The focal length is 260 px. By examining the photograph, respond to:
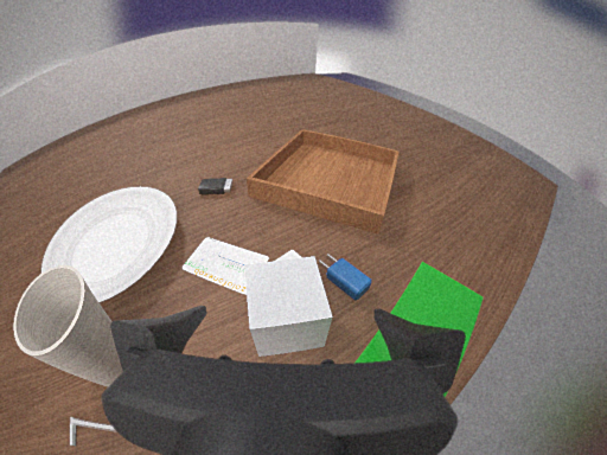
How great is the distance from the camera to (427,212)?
0.362 metres

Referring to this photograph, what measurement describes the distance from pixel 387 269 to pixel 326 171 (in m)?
0.207

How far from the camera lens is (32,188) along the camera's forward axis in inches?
15.66

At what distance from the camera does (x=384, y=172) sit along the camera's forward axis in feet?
1.423

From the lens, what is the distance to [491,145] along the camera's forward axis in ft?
2.033

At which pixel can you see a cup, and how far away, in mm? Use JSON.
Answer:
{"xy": [53, 318], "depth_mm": 143}

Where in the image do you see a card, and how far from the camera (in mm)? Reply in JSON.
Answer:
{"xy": [222, 263], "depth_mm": 280}

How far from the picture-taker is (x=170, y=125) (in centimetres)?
60.5

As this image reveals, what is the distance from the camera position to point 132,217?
1.071ft

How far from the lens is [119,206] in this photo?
1.100 feet

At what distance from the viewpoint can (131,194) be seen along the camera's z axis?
346 millimetres

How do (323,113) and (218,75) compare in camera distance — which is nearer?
(323,113)

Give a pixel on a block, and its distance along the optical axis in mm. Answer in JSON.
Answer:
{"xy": [287, 306], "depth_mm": 183}

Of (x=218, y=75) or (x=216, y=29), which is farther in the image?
(x=218, y=75)

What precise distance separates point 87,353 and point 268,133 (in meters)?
0.517

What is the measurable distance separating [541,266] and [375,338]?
1893mm

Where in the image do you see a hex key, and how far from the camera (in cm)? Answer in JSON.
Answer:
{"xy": [88, 425], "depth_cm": 12.7}

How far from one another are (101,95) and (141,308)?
2.971 ft

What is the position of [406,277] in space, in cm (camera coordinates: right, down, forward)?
(11.4, 5.6, 27.5)

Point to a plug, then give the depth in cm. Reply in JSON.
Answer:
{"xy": [346, 277], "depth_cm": 25.3}

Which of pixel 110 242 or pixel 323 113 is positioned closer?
pixel 110 242

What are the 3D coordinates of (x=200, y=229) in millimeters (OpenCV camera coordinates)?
(-131, 2, 320)

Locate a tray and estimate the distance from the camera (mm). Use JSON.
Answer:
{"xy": [328, 177], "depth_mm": 413}
